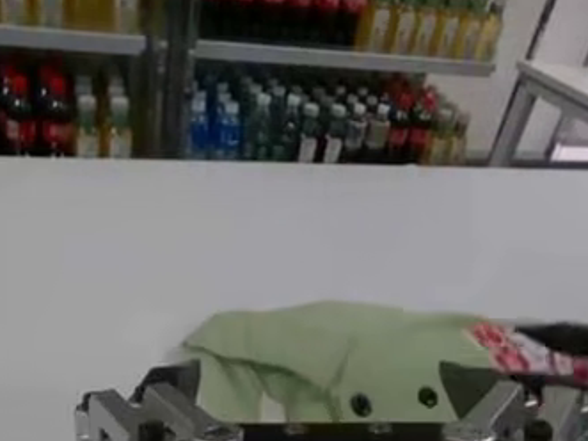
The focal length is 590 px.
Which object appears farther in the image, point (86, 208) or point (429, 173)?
point (429, 173)

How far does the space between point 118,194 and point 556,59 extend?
2556mm

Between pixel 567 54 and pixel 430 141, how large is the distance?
1.360 meters

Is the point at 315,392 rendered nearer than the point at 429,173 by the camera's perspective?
Yes

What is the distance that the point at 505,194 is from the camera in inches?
29.61

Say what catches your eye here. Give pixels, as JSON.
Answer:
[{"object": "shirt", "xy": [434, 399]}]

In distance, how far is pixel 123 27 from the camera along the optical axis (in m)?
1.223

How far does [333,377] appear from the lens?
0.386 metres

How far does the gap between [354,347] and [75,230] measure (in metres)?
0.259

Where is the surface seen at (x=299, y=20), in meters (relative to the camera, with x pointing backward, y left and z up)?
(-1.385, -0.012, 0.469)

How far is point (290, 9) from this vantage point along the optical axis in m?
1.359

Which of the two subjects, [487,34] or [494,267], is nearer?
[494,267]

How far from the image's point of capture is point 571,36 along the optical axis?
257.4 cm

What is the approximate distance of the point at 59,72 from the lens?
50.20 inches

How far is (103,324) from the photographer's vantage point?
41.5cm

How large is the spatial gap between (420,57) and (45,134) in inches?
37.02

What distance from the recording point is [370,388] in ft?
1.246

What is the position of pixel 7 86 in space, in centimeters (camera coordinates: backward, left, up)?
(-120.4, 59.1, 27.6)
